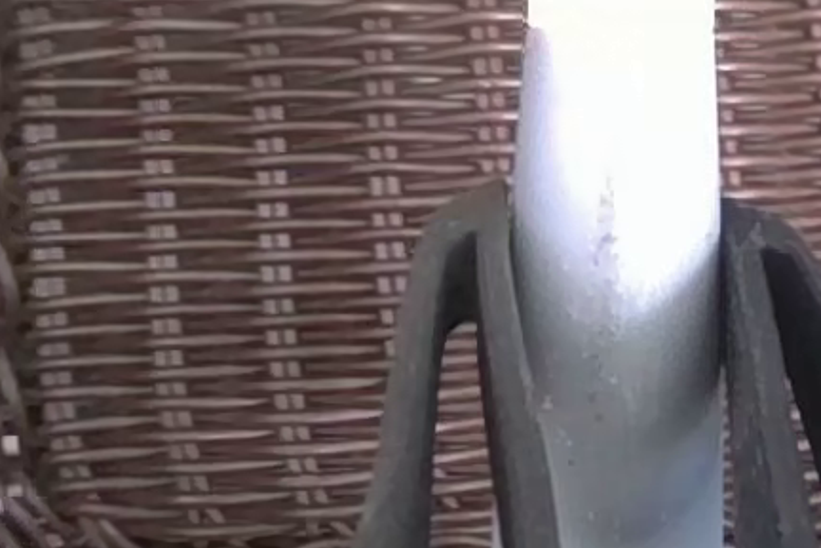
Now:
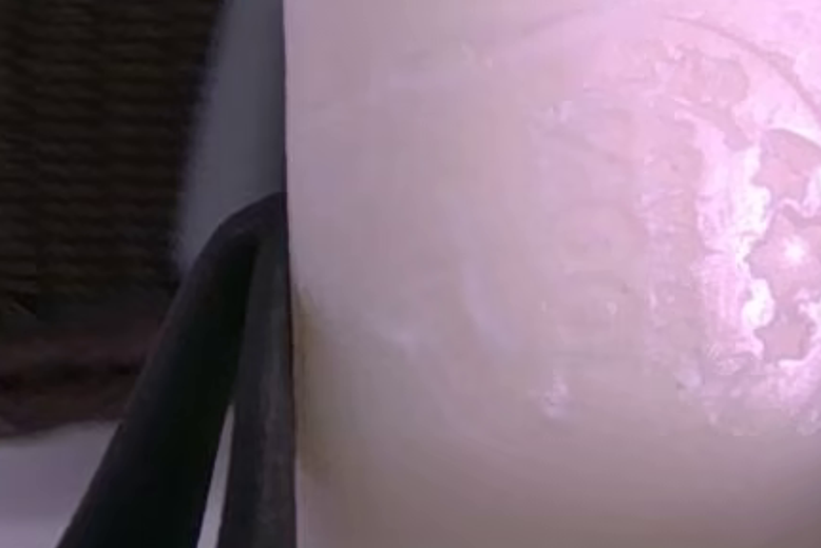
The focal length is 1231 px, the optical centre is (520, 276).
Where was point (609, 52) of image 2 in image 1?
out of view
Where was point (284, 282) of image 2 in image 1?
on the gripper
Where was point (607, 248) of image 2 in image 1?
out of view
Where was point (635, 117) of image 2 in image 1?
out of view
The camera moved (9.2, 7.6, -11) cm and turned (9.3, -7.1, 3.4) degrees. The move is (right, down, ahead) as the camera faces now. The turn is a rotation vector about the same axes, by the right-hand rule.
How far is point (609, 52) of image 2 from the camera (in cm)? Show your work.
Same point in image 1: out of view, so can't triangulate
Depth by eye ≈ 10.8 cm
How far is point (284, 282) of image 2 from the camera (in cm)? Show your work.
Same point in image 1: it moves with the camera, so can't triangulate
Depth by eye ≈ 11.9 cm
